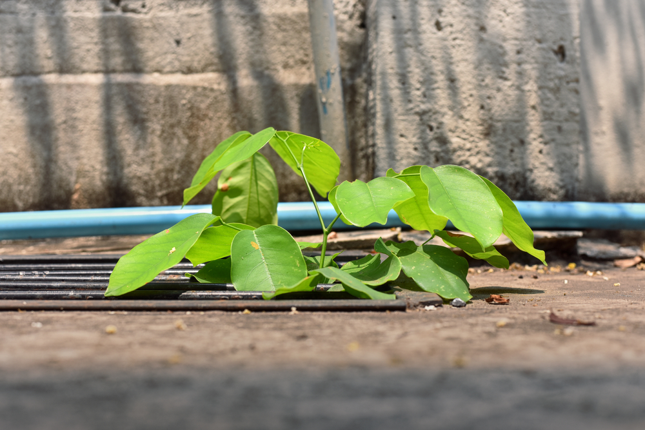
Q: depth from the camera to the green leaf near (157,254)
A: Approximately 34.1 centimetres.
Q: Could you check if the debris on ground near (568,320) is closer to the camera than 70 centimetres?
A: Yes.
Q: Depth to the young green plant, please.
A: Approximately 33.6 centimetres.
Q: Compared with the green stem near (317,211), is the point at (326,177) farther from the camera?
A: Yes.
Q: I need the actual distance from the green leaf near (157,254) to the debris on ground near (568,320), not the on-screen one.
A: Approximately 24.5 centimetres.
